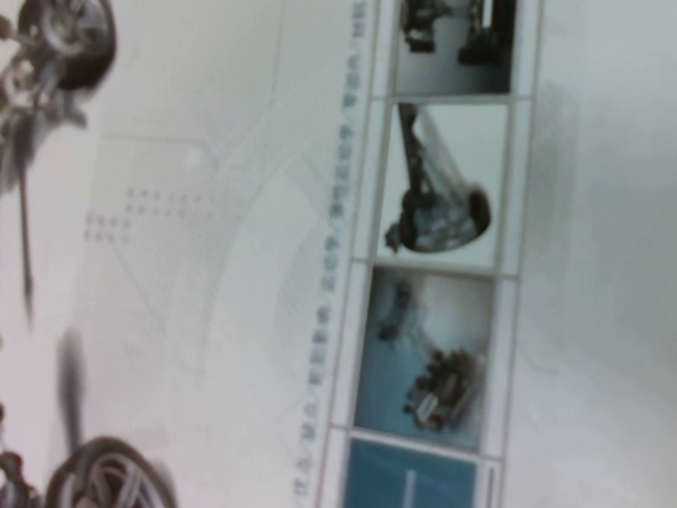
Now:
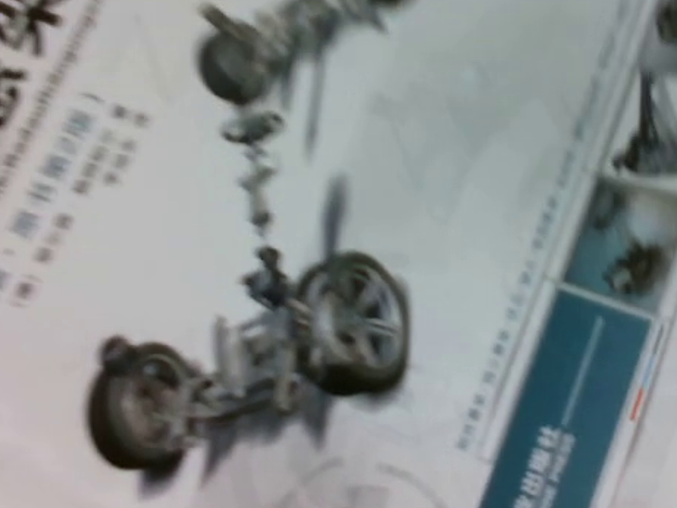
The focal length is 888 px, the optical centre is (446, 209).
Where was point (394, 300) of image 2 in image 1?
[157, 495]
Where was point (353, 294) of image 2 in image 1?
[109, 496]
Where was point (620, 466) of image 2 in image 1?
out of view
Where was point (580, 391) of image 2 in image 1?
out of view
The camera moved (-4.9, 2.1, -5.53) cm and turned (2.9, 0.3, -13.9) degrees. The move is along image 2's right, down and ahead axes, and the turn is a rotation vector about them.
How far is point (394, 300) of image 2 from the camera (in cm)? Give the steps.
In image 1: (157, 495)
Lens distortion: small
Without the rotation = (157, 495) rotated by (-2.9, -0.3, 13.9) degrees = (80, 465)
Shift in x = 80 - 394 = -314 px
Pixels from centre = 80 - 446 = -366 px
Depth = (focal length * move right - pixels from centre * move ahead) / shift = (888 * (-4.9) - (-366) * (-5.53)) / (-314) = (-4351.2 - 2023.98) / (-314) = -6375.18 / (-314) = 20.3 cm
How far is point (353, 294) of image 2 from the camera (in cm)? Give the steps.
In image 1: (109, 496)
Lens distortion: small
Without the rotation = (109, 496) rotated by (-2.9, -0.3, 13.9) degrees = (33, 454)
Shift in x = 33 - 353 = -320 px
Pixels from centre = 33 - 446 = -413 px
Depth = (focal length * move right - pixels from centre * move ahead) / shift = (888 * (-4.9) - (-413) * (-5.53)) / (-320) = (-4351.2 - 2283.89) / (-320) = -6635.09 / (-320) = 20.7 cm
